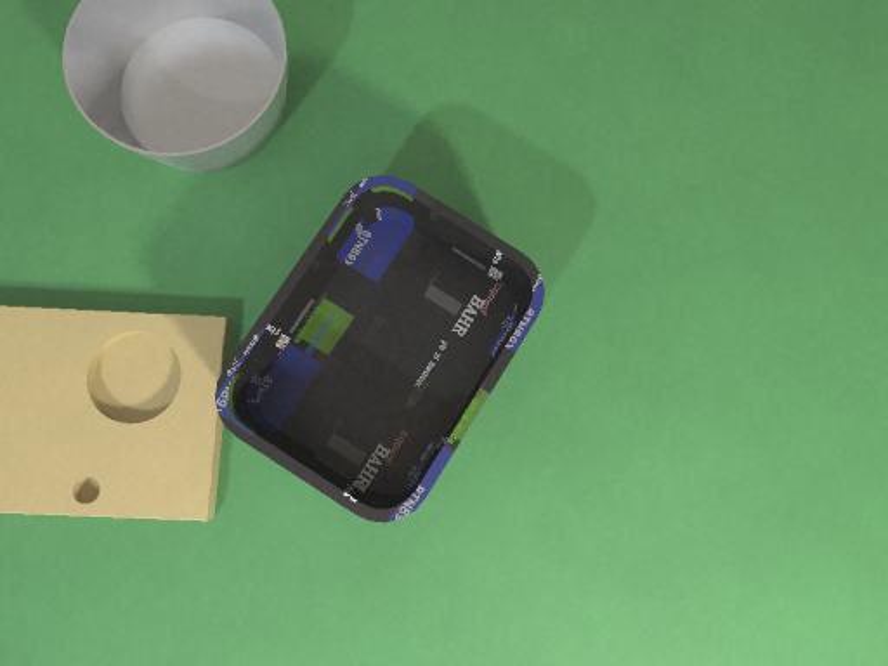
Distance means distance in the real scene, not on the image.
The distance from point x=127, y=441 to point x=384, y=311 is 13.0 centimeters.
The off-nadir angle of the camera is 8°.
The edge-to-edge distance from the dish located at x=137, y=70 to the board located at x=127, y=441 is 6.9 centimeters.
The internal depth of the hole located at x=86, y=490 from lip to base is 0.6 centimeters.
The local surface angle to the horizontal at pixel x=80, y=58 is 79°.
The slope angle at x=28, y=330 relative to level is 0°.
